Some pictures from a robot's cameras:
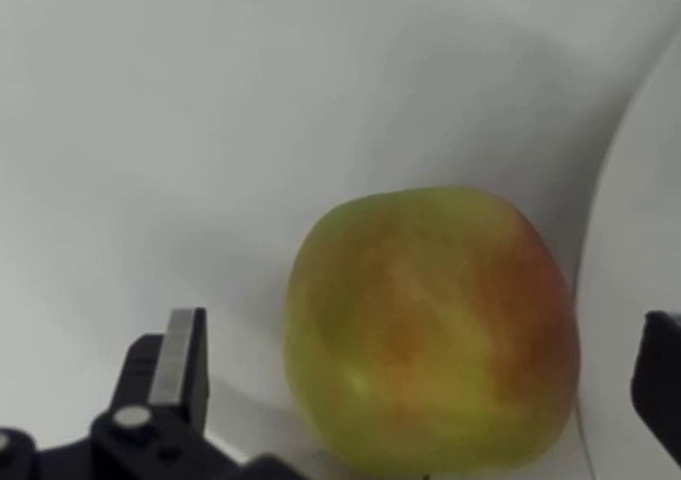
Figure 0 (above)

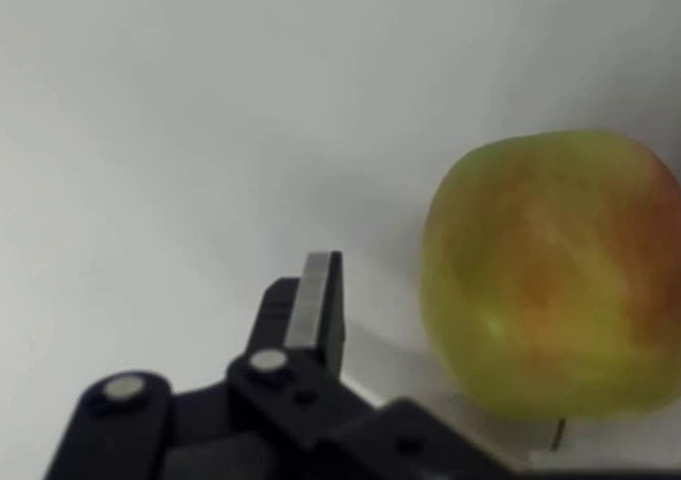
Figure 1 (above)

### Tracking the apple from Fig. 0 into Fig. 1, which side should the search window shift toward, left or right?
right

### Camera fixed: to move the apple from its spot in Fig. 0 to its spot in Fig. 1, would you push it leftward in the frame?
no

